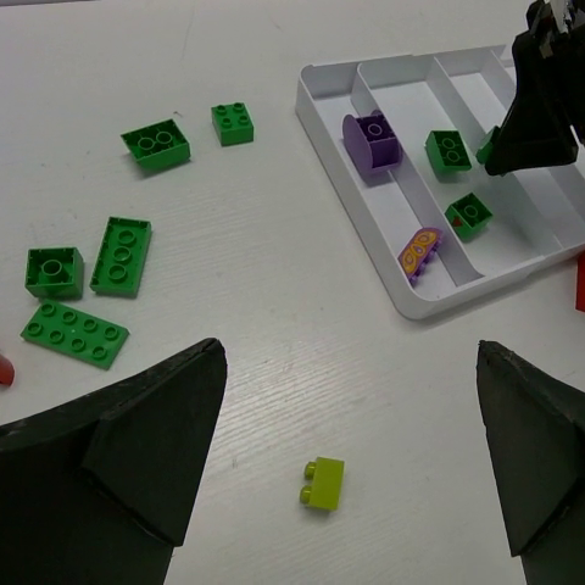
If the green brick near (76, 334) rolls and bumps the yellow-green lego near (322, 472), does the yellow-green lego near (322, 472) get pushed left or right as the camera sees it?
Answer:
Right.
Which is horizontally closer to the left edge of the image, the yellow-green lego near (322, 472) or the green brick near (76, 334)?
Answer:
The green brick.
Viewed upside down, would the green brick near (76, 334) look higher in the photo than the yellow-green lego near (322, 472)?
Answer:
No.
